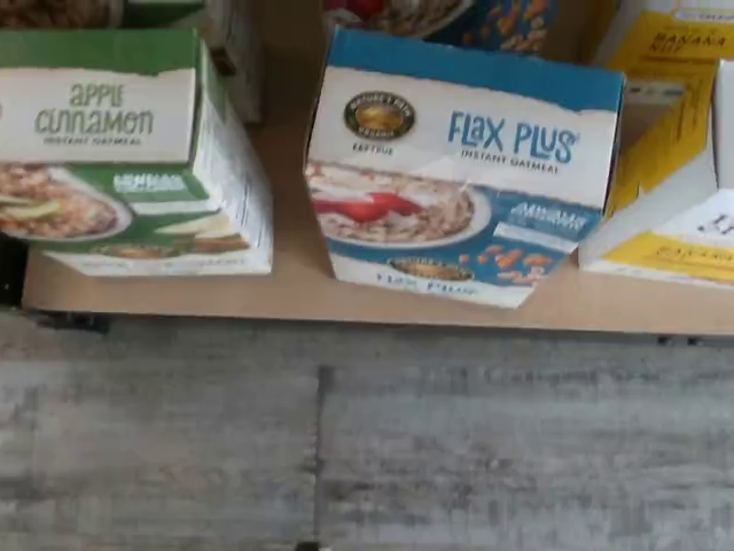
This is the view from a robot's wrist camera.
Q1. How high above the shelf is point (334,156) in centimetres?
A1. about 20.4 centimeters

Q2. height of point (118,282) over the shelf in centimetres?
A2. about 0.0 centimeters

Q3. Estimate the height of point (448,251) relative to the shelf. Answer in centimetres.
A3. about 11.9 centimeters

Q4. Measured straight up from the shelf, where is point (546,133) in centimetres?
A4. about 20.5 centimeters

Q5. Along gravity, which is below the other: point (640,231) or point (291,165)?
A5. point (291,165)

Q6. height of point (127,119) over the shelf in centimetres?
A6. about 20.1 centimeters

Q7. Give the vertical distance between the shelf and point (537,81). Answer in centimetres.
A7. about 20.3 centimeters

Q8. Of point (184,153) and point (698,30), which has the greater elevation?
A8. point (184,153)

